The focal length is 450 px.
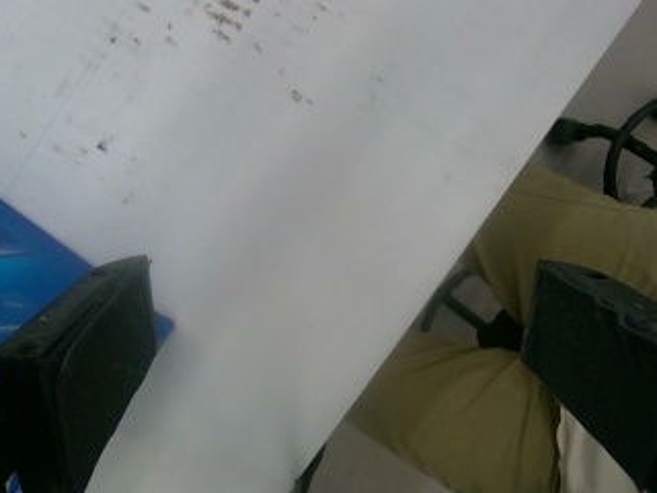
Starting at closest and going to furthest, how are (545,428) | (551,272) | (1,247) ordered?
(551,272)
(1,247)
(545,428)

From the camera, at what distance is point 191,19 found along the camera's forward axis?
1.019ft

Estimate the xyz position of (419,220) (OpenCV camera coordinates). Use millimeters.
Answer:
(66, -19, 331)

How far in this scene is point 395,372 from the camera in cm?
48.7

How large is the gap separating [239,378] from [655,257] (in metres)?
0.41

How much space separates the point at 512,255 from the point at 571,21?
231 mm

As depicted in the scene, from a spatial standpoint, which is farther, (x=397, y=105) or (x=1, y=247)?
(x=397, y=105)

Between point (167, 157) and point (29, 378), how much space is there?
0.917 feet

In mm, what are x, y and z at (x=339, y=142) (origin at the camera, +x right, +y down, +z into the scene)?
(8, -75, 323)

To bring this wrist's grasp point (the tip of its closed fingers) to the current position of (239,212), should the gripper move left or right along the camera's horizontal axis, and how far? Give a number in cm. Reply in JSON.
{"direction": "left", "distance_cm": 6.6}

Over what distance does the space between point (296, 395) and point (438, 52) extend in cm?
27.0

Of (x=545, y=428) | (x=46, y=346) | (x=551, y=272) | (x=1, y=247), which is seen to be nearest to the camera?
(x=46, y=346)

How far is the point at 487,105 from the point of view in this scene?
0.33 meters

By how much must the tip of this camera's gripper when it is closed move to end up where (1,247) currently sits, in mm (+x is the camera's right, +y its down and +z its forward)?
(-188, -7, 126)

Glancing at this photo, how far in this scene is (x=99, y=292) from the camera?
77 mm

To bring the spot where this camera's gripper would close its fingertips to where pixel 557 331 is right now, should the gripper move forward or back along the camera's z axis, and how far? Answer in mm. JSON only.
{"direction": "back", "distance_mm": 25}

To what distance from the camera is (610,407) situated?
76 millimetres

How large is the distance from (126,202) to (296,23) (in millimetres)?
177

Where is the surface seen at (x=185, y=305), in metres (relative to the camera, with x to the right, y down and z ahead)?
(-0.104, 0.043, 0.319)

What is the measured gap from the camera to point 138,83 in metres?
0.31

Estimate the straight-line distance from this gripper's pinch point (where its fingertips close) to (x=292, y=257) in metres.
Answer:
0.21

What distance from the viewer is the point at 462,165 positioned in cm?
33.2

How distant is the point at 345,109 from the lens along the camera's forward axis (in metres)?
0.32

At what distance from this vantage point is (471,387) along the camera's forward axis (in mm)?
491

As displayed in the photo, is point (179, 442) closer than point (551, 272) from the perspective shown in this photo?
No

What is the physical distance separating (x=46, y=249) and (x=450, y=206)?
0.28 metres
